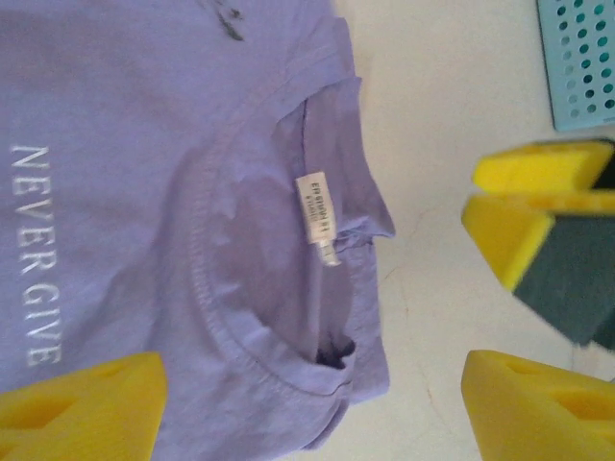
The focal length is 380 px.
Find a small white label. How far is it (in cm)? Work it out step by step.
Location: (317, 204)
Endpoints: (310, 173), (329, 266)
Size in the image = √((329 - 310)² + (266 - 173)²) = 95 px
True size ≈ 5.4 cm
Depth = focal length × true size / size in the image = 380 × 5.4 / 95 = 21.6 cm
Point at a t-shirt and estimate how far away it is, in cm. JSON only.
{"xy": [163, 122], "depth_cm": 18.8}
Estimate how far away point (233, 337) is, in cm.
19.0
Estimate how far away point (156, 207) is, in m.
0.182
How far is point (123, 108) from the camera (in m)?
0.175
